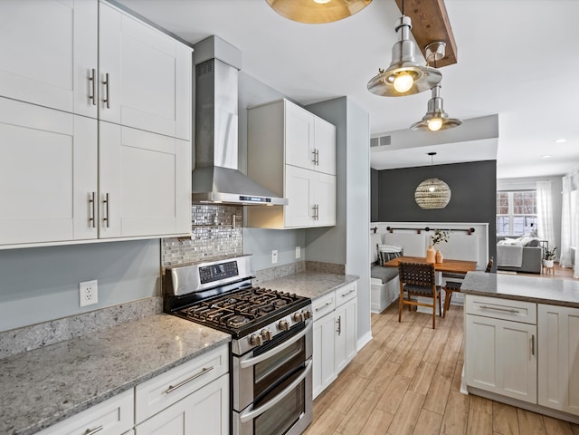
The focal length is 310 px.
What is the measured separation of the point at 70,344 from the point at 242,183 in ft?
4.24

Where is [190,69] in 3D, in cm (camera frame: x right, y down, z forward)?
(-57, -86, 182)

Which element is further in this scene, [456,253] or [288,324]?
[456,253]

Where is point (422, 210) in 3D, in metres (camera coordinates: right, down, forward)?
(2.70, -0.14, 6.39)

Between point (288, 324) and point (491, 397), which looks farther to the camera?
point (491, 397)

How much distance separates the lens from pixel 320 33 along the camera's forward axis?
211 centimetres

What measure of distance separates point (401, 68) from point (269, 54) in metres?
1.27

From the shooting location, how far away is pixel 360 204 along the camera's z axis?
11.7 ft

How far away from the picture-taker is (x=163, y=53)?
1659 millimetres

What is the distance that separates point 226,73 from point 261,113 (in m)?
0.48

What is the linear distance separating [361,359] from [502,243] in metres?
6.99

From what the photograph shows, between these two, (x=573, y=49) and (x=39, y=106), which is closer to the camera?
(x=39, y=106)

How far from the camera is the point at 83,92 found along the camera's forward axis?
1.34 m

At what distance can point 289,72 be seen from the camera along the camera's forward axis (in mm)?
2678

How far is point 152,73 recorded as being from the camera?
5.28 feet

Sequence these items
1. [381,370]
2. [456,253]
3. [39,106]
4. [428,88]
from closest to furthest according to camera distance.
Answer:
[39,106] → [428,88] → [381,370] → [456,253]

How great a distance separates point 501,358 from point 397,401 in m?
0.87

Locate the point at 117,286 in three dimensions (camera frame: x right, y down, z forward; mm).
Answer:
(-983, 395, 1789)

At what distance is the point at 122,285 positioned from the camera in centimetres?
182

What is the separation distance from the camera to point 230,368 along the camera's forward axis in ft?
5.41

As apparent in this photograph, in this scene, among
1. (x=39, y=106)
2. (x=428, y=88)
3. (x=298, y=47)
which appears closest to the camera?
(x=39, y=106)

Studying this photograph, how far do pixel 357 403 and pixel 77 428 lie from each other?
6.82 ft

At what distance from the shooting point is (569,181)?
8.32 m
